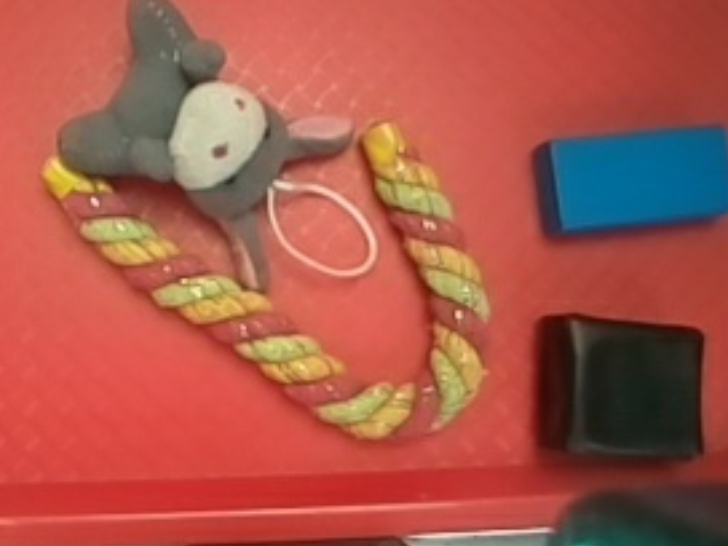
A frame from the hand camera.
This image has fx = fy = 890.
[request] What is the direct line distance between the surface at (28, 483) and the surface at (713, 293)? Roughly is fine.
[reply] around 26 cm
[request] Estimate the distance that separates the surface at (579, 172) and the surface at (697, 464). Roughly is fine.
[reply] around 11 cm
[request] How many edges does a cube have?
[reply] A cube has 12 edges.
[request] Based on this photo, what's the distance between the surface at (426, 311) and the black box at (619, 389)? Roughly is fine.
[reply] around 7 cm
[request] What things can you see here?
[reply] I can see a grey plush animal with a white loop, a twisted multicoloured rope-like object, a blue block and a black block.
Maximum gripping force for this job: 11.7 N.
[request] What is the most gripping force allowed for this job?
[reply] The most gripping force allowed is 11.7 N.
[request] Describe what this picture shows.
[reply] A grey stuffed animal lies against a curved, twisted striped object on a red surface, with a blue block and a black block off to the right.
[request] Please report the distance between the lens and the surface at (346, 210). Roughly is fine.
[reply] around 32 cm
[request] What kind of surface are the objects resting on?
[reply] They are resting on a red surface with a faint criss-cross texture.
